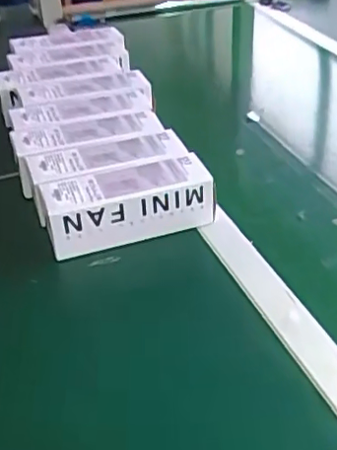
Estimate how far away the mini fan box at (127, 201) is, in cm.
65.0
